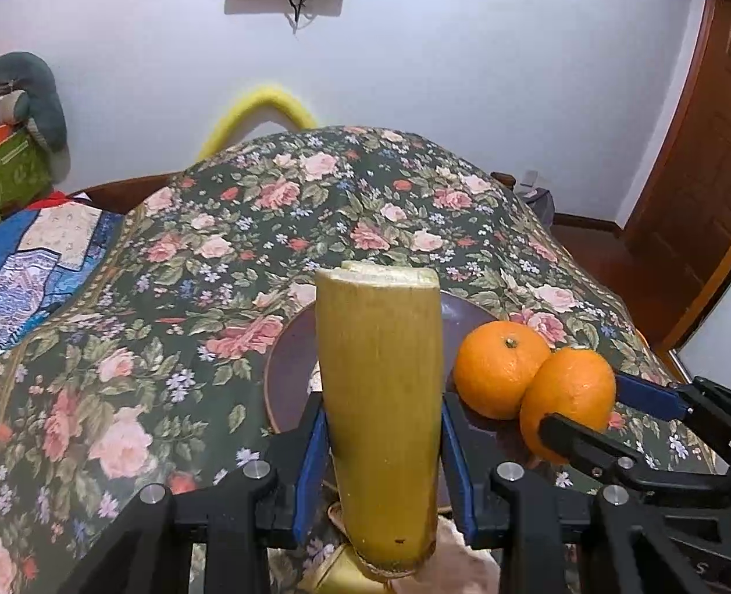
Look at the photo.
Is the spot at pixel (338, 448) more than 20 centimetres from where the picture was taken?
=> Nope
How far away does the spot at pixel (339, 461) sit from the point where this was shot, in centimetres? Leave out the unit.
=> 9.9
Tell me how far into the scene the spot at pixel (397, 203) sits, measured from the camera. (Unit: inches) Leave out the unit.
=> 18.9
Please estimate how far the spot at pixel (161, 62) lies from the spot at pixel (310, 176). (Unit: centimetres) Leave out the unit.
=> 106.0
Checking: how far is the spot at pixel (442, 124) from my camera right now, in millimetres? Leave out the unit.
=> 1364
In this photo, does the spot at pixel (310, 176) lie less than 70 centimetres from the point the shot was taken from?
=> Yep
